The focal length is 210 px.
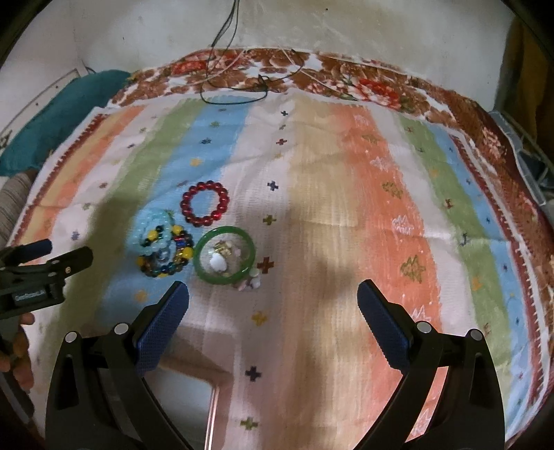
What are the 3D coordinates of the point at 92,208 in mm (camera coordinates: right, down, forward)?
(-322, -31, 270)

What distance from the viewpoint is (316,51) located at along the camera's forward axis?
0.58 m

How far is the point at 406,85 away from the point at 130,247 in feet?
3.02

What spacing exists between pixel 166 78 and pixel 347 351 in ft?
3.01

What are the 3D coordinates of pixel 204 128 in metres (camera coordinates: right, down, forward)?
(-0.148, -0.199, 0.388)

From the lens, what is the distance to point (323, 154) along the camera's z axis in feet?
1.14

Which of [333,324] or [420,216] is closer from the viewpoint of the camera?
[333,324]

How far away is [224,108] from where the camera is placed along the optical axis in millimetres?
440

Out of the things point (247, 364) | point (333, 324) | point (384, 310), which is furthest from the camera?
point (333, 324)

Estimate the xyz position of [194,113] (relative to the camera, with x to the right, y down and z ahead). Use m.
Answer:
(-0.193, -0.267, 0.429)

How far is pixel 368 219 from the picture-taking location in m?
0.27

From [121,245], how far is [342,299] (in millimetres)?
292

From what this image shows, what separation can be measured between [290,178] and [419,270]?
0.733 feet

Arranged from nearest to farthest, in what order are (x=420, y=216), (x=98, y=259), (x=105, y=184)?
(x=98, y=259) → (x=420, y=216) → (x=105, y=184)

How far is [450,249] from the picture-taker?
249 millimetres

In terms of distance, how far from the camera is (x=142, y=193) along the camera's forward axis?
0.959 ft

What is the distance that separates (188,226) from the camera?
0.26 m

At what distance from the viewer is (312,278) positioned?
0.22m

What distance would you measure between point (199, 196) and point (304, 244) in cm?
15.9

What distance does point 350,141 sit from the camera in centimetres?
37.8

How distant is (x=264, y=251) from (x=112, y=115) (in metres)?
0.72

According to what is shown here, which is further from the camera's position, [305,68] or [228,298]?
[305,68]

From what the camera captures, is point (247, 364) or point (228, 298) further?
point (228, 298)
